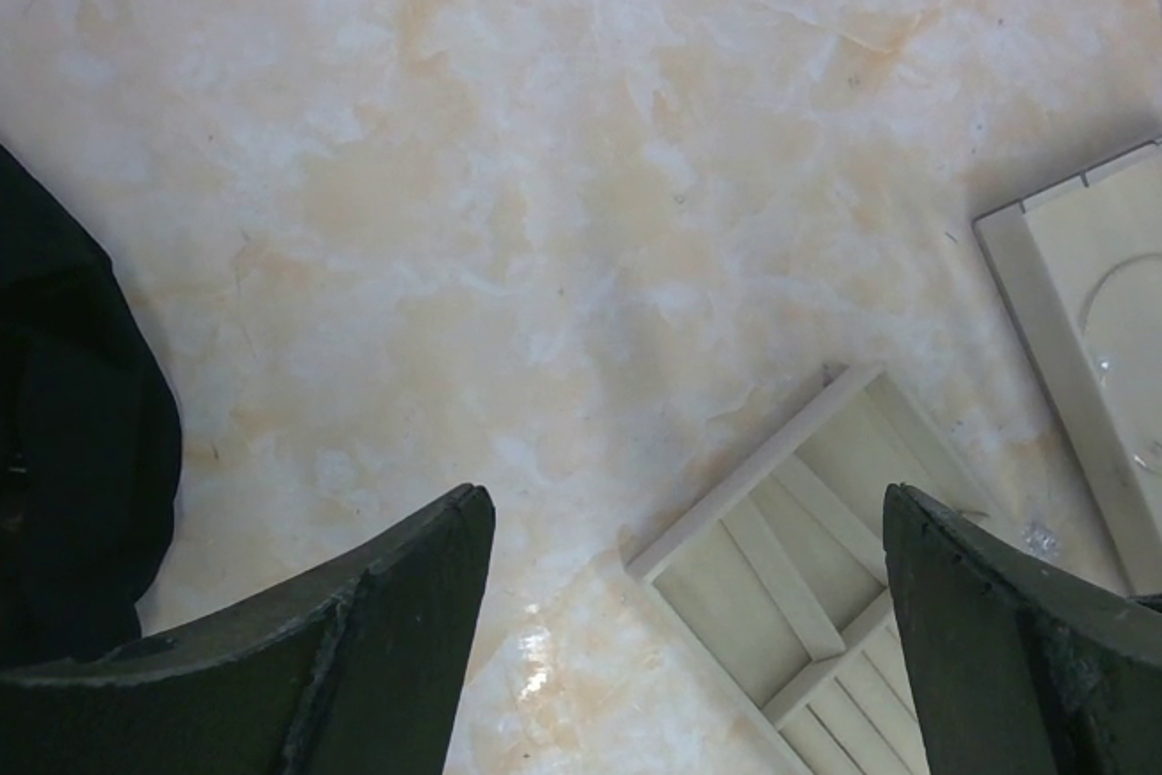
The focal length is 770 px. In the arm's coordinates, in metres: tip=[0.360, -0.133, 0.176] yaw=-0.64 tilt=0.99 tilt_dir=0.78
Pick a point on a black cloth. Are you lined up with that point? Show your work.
Black cloth: at (47, 400)
Where the gripper would land, going straight down: (590, 494)
Offset right in the image ≈ -0.166 m
Offset up in the image ≈ 0.027 m
Image right, in the arm's axes = (cos(yaw), sin(yaw)) = (cos(-0.64), sin(-0.64)) = (0.802, -0.597)
Image up, in the arm's axes = (-sin(yaw), cos(yaw)) = (0.597, 0.802)
Move = offset right × image right + offset up × image up = -0.166 × (0.802, -0.597) + 0.027 × (0.597, 0.802) = (-0.117, 0.121) m
Goal = tip + move = (0.360, -0.133) + (-0.117, 0.121) = (0.243, -0.012) m
Distance to move = √((-0.117)² + 0.121²) = 0.168 m
Lined up (within 0.02 m)? 0.168 ≥ 0.02, so no
